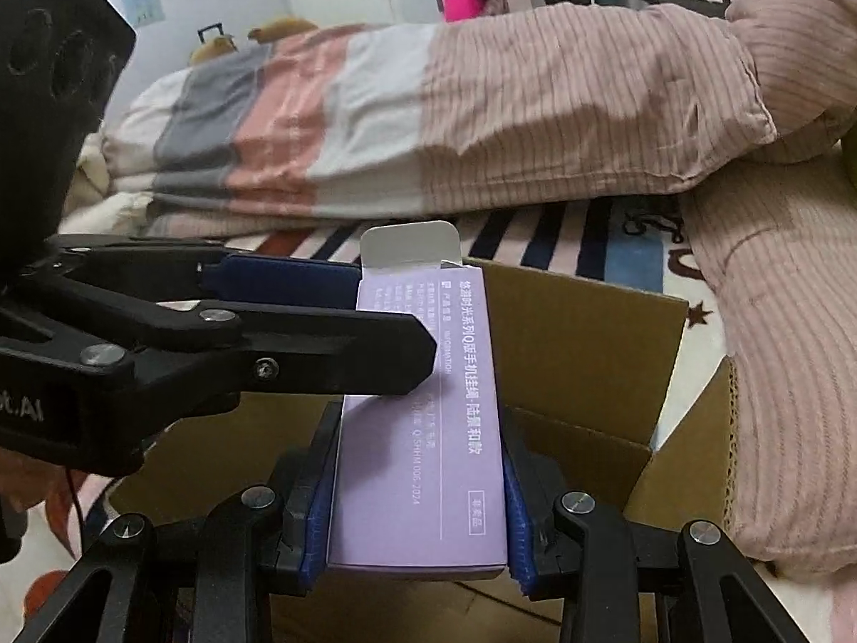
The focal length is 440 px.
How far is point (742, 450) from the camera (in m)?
0.22
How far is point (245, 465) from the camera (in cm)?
17.3
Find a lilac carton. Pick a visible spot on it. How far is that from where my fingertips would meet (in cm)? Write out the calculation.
Where the fingertips would meet: pixel (413, 427), depth ≈ 12.9 cm
Lilac carton: pixel (418, 493), depth ≈ 8.8 cm
Ahead = object depth - fingertip depth = 8.8 - 12.9 = -4.1 cm
Right of the fingertips ≈ 0.1 cm
Down from the fingertips ≈ 0.3 cm
Distance = √(ahead² + right² + down²) = √((-4.1)² + 0.1² + 0.3²) = 4.1 cm
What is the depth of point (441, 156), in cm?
49.3
